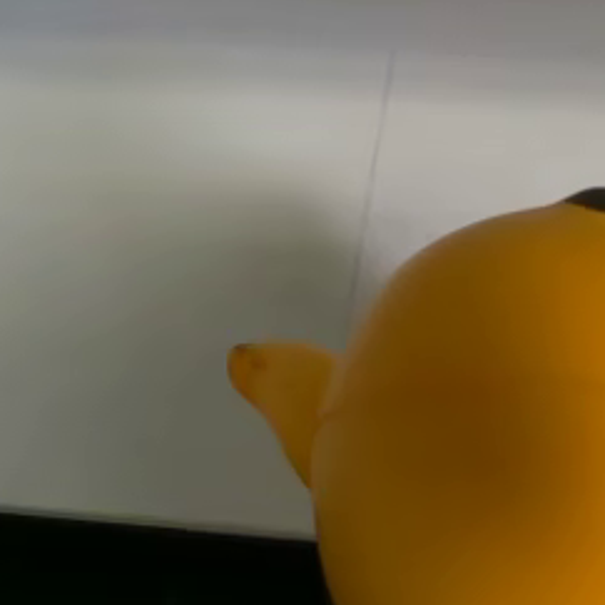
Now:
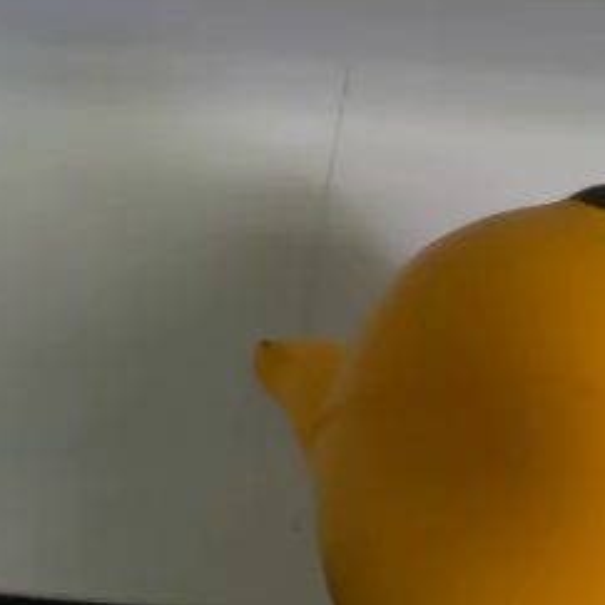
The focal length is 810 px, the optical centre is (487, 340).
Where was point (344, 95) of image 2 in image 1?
[388, 86]
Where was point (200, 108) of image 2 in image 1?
[258, 97]
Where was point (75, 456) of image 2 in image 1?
[155, 404]
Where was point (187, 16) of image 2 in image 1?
[245, 14]
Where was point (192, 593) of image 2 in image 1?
[260, 522]
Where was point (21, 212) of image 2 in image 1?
[101, 191]
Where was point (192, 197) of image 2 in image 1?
[253, 177]
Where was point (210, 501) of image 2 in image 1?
[274, 443]
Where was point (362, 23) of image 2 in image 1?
[402, 20]
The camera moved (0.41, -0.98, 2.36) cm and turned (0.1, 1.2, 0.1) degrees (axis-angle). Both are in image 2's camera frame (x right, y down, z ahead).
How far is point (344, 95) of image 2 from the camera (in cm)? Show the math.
Match in image 1: (388, 86)
Lens distortion: small
Without the rotation = (388, 86) rotated by (-0.1, -1.2, -0.1) degrees = (370, 87)
Shift in x = 370 − 344 = 26 px
Pixels from centre = 370 − 487 = -117 px
Depth = (focal length × move right − pixels from centre × move ahead) ÷ shift = (810 × 0.41 − (-117) × 2.36) ÷ 26 = (332.1 − (-276.12)) ÷ 26 = 608.22 ÷ 26 = 23.4 cm
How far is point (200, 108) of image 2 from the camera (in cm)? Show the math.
Match in image 1: (258, 97)
Lens distortion: small
Without the rotation = (258, 97) rotated by (-0.1, -1.2, -0.1) degrees = (239, 97)
Shift in x = 239 − 200 = 39 px
Pixels from centre = 239 − 487 = -248 px
Depth = (focal length × move right − pixels from centre × move ahead) ÷ shift = (810 × 0.41 − (-248) × 2.36) ÷ 39 = (332.1 − (-585.28)) ÷ 39 = 917.38 ÷ 39 = 23.5 cm
